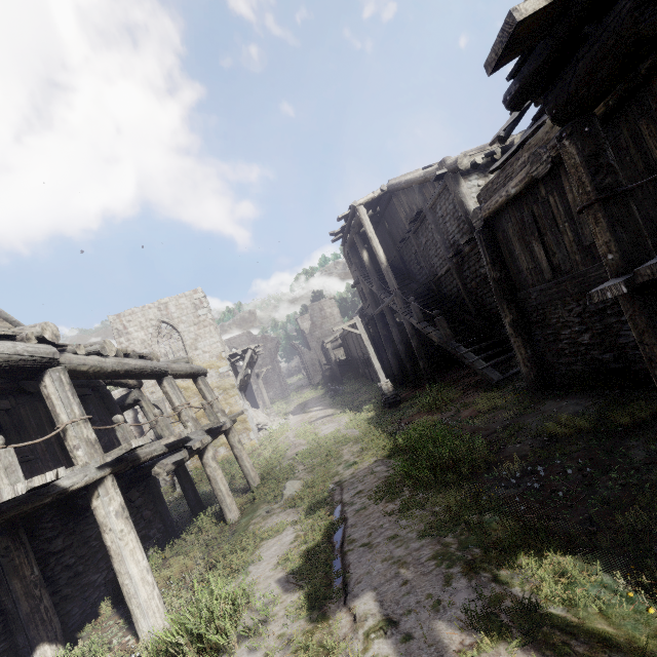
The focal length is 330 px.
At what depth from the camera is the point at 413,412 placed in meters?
12.6

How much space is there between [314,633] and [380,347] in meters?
20.6

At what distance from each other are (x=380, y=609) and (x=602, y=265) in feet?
21.7

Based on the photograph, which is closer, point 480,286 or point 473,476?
point 473,476

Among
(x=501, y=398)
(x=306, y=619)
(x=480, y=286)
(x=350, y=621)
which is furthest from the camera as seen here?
(x=480, y=286)

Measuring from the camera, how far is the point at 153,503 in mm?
9742

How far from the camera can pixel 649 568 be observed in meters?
2.64

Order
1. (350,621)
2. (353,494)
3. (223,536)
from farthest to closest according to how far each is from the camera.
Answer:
(223,536), (353,494), (350,621)

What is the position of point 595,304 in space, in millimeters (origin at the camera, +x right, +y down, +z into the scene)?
(5260, -474, 6461)

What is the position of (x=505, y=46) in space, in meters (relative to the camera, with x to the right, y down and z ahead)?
(1.60, -2.54, 2.96)

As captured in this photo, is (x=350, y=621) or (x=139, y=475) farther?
(x=139, y=475)

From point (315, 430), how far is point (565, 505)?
559 inches

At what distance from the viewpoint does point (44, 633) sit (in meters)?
5.34

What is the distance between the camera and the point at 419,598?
3.30 m

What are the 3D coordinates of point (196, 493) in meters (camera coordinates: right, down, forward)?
(-4.88, 6.09, 12.15)

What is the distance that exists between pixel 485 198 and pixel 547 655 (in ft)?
29.1

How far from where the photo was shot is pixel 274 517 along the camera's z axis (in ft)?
24.4

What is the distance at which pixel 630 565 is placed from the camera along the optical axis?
288 cm

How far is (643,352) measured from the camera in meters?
3.63

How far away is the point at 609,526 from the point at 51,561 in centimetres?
924

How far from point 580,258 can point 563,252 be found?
0.40m

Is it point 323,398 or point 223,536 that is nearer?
point 223,536

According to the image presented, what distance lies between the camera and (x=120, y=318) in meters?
21.5
